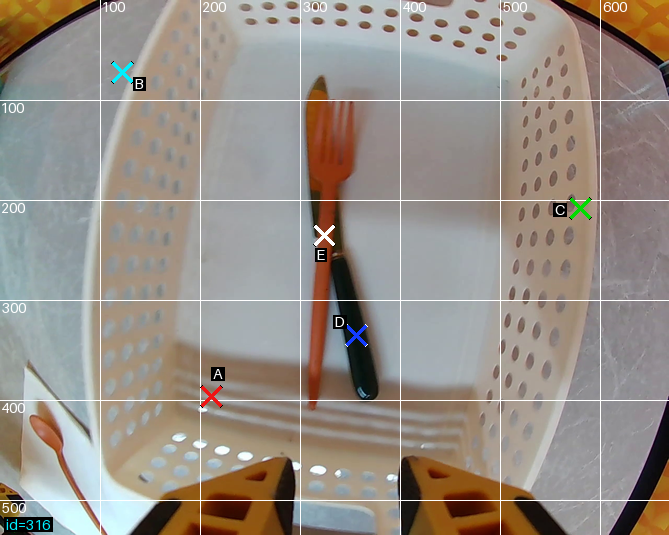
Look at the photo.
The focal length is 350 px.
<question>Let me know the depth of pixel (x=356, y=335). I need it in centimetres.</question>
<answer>about 19.3 cm</answer>
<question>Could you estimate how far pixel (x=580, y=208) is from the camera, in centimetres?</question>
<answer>about 11.7 cm</answer>
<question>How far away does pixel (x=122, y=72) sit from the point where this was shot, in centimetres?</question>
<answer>about 19.4 cm</answer>
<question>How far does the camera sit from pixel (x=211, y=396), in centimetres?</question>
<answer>about 20.5 cm</answer>
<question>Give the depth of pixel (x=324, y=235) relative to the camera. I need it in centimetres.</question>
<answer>about 19.0 cm</answer>
